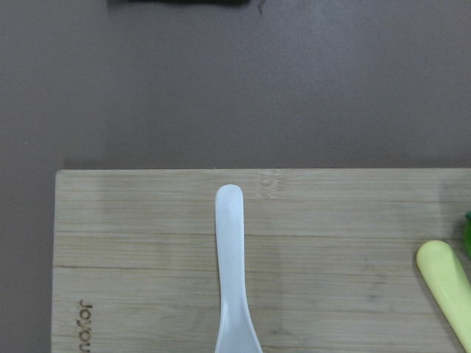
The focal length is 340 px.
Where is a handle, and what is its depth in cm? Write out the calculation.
Pixel: (229, 198)
Edge pixels: (228, 184), (231, 306)
Apparent span = √((231 - 228)² + (306 - 184)²) = 122 px
Real span ≈ 7.2 cm
Depth = focal length × real span / apparent span = 340 × 7.2 / 122 = 20.1 cm
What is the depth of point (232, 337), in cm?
19.8
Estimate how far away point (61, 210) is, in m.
0.225
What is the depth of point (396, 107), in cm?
22.5
